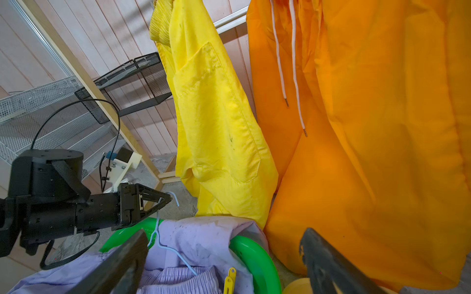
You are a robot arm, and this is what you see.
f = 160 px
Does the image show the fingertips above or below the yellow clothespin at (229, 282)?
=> above
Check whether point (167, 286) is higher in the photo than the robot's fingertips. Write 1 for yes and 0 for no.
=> 0
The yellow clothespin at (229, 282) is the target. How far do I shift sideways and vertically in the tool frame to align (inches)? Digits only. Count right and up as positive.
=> 0.2, -7.4
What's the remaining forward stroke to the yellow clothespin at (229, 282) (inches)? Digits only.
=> 2.7
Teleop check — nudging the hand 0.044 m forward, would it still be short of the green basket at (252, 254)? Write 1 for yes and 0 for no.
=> 1
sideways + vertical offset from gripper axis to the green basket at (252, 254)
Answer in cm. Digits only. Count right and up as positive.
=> 4.0, -16.6
